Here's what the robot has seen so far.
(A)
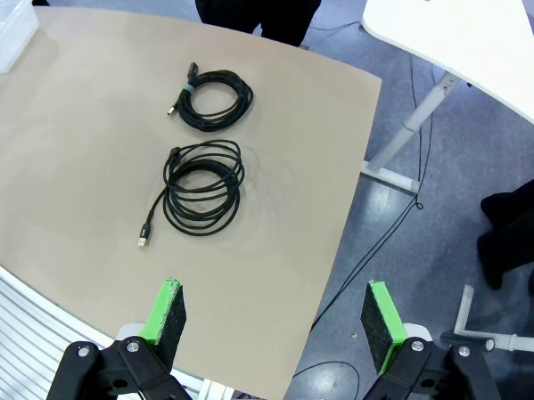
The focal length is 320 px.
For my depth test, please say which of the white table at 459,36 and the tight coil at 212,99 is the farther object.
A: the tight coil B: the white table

B

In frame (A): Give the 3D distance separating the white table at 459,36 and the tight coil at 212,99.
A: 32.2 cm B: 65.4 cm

B

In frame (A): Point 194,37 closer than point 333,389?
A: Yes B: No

A

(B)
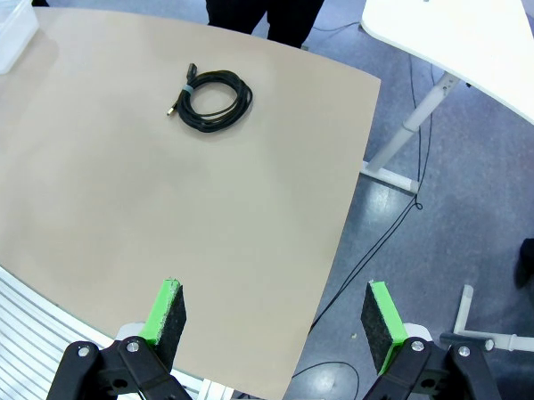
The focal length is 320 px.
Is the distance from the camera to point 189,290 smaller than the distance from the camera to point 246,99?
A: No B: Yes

B

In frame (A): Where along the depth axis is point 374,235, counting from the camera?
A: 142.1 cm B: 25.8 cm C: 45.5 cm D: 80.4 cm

A

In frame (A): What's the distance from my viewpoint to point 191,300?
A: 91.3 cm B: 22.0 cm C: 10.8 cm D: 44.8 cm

D

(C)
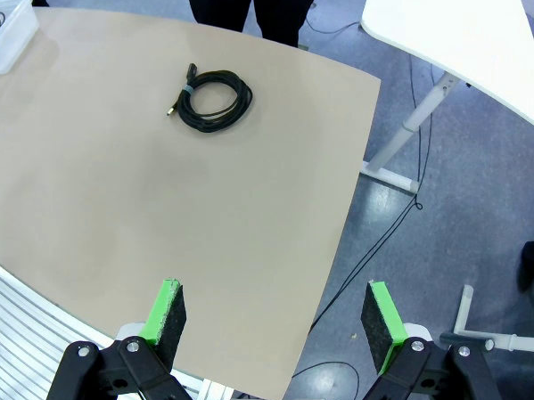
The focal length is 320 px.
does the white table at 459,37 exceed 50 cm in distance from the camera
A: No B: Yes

B

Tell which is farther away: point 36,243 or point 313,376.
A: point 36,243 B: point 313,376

B

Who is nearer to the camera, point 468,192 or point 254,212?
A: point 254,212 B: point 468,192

A

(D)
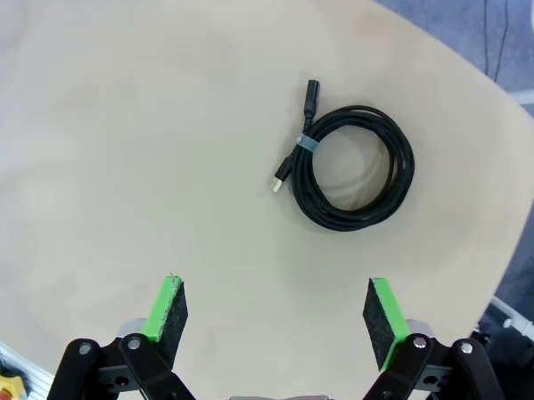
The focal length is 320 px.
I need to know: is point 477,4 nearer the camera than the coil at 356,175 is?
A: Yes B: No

B

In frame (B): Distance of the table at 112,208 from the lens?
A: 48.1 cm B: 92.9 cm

A

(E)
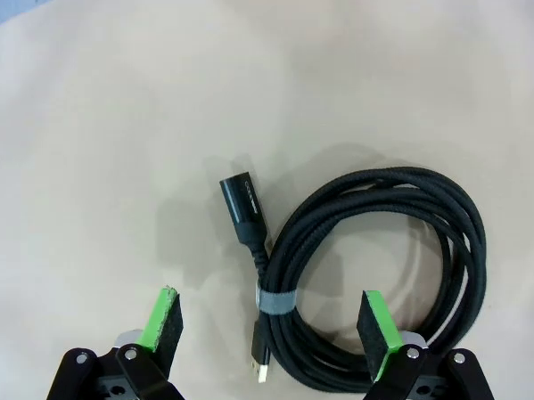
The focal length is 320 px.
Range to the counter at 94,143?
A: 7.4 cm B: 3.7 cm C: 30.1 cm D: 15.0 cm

D

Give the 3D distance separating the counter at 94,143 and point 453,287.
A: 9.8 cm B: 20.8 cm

B

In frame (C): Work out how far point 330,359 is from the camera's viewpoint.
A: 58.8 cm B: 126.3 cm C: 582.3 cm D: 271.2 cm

B

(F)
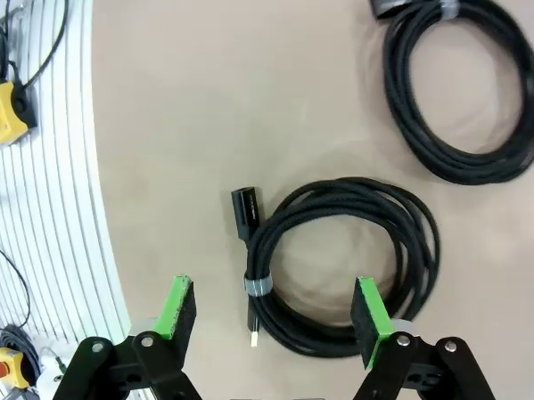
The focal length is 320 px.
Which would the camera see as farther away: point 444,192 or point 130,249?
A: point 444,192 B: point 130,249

B

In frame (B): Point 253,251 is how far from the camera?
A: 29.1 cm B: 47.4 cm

B

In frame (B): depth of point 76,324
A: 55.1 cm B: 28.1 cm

A

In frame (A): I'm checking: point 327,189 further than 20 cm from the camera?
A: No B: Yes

B

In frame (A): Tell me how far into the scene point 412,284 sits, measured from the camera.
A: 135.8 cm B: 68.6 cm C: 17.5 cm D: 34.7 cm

A

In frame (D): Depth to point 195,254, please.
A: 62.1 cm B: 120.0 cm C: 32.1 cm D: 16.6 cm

C

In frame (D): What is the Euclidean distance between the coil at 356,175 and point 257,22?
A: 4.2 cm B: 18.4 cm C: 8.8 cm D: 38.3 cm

B

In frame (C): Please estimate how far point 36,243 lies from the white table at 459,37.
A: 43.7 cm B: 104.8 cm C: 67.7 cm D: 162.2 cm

B

